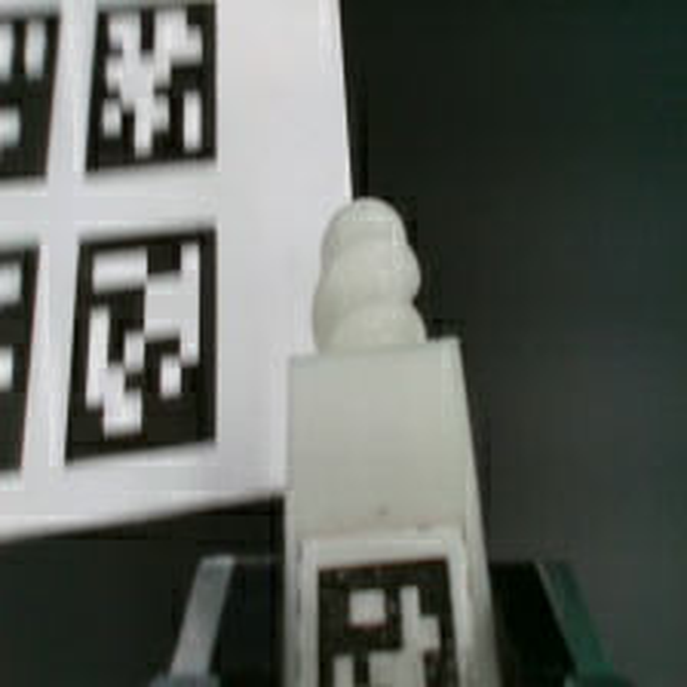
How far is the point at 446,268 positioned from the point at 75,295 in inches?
5.30

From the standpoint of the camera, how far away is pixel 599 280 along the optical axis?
0.186m

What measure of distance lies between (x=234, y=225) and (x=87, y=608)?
87 mm

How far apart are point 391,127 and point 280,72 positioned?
0.157 ft

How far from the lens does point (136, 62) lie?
19.9 cm

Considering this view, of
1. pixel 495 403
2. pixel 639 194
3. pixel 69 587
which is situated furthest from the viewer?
pixel 639 194

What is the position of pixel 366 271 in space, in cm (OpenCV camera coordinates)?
(0.3, -0.7, 9.1)

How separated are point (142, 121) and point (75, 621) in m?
0.107

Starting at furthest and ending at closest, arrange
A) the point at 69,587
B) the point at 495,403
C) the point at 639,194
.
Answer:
the point at 639,194 > the point at 495,403 > the point at 69,587

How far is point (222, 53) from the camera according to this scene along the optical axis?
203mm

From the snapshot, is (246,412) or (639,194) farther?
(639,194)

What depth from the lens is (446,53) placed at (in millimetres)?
210

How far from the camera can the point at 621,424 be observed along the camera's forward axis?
0.172 meters

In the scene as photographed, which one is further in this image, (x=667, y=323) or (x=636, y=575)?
(x=667, y=323)

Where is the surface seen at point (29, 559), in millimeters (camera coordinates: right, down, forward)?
(-100, 39, 152)

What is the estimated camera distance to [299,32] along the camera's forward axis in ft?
0.682

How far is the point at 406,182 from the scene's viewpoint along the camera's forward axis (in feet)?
0.630

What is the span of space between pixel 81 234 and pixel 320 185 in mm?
89

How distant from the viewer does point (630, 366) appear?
178mm

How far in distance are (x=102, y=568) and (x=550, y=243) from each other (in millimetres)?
171

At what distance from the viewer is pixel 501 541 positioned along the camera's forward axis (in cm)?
16.0

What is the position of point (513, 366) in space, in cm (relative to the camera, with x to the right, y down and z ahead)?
(6.0, 0.6, 17.5)
